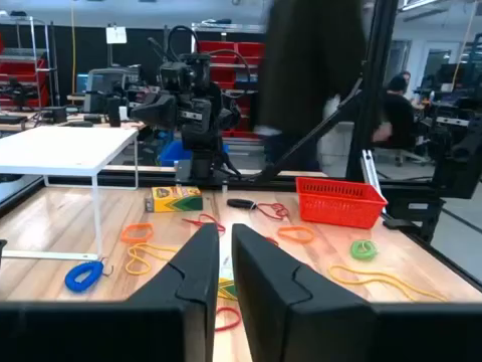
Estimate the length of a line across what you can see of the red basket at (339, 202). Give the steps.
Physical size ~ 14.1 cm
Edges: (299, 197), (381, 208)
Size in pixels = sqrt((381 - 299)**2 + (208 - 197)**2) = 83 px
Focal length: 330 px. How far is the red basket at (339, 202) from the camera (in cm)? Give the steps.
Distance = focal length * physical size / size in pixels = 330 * 14.1 / 83 = 56.1 cm
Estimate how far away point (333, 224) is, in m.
0.60
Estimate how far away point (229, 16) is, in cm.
382.3
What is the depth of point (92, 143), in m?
0.56
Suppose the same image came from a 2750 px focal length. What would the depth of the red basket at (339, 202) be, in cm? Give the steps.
Distance = focal length * physical size / size in pixels = 2750 * 14.1 / 83 = 467.2 cm
